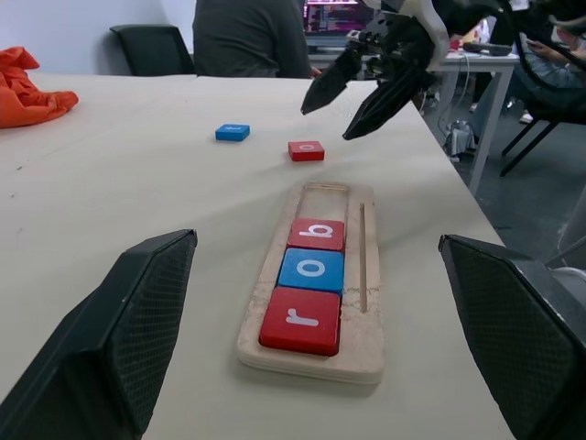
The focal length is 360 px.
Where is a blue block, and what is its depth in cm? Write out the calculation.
Location: (306, 269)
Edges: (282, 264), (343, 274)
Size in pixels = √((343 − 282)² + (274 − 264)²) = 62 px
Actual size ≈ 3.1 cm
Distance = focal length × actual size / size in pixels = 360 × 3.1 / 62 = 18.0 cm
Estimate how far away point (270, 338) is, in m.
0.145
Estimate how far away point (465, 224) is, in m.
0.252
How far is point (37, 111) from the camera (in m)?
0.429
